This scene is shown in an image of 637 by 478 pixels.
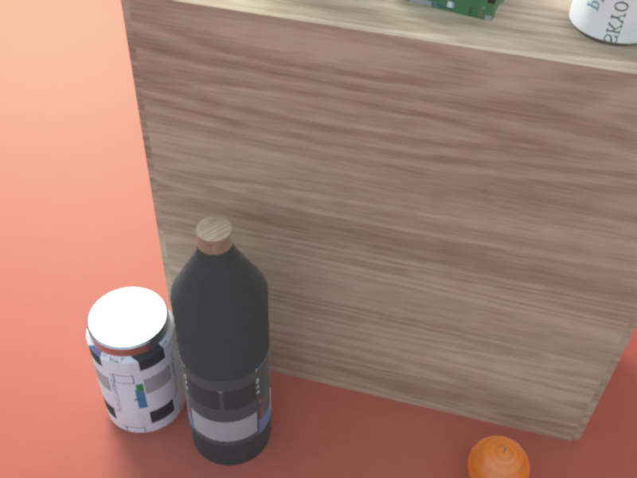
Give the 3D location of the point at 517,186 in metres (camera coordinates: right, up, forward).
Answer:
(0.166, 0.043, 0.646)

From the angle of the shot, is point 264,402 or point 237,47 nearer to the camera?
point 237,47

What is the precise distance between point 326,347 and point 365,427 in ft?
0.33

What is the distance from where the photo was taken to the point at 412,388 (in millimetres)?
875

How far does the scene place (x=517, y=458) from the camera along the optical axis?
78.8 cm

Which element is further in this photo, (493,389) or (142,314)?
(493,389)

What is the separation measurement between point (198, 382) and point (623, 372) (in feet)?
1.71

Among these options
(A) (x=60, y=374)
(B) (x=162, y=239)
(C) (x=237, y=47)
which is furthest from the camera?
(A) (x=60, y=374)

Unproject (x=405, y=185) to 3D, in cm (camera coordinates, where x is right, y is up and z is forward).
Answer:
(7.6, 4.7, 67.6)

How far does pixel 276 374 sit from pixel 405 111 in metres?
0.41

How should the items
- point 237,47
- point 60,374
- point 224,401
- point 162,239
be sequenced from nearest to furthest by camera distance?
1. point 237,47
2. point 224,401
3. point 162,239
4. point 60,374

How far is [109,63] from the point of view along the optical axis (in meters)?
1.38

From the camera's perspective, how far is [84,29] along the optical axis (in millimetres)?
1460

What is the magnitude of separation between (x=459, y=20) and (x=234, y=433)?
45.7 centimetres

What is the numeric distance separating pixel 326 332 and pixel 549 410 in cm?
25.6

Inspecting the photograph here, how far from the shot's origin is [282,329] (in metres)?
0.86

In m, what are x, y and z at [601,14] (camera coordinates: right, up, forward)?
(0.206, 0.163, 0.564)

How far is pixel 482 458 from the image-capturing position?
79.2cm

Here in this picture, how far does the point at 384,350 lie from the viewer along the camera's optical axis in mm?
841

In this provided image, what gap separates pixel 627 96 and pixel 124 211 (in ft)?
2.44

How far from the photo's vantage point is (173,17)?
2.028 feet

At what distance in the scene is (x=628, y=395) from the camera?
0.91 meters
